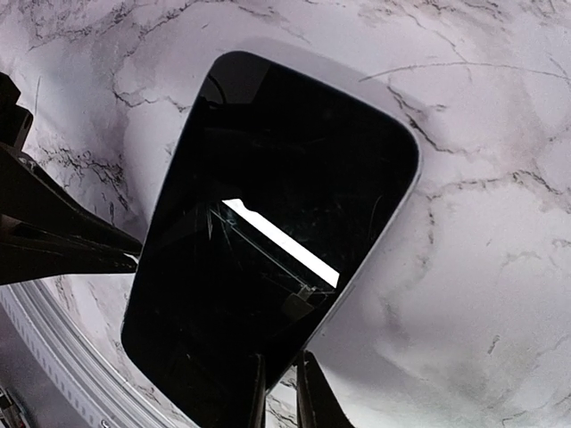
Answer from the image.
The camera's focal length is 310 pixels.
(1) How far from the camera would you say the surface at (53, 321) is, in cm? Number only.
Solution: 18.8
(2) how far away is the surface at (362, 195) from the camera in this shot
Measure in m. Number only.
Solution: 0.084
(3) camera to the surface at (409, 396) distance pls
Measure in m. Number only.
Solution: 0.096
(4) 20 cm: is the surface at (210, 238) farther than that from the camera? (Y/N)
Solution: N
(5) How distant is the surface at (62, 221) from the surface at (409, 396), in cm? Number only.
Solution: 14.3
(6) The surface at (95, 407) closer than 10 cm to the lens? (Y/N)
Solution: N
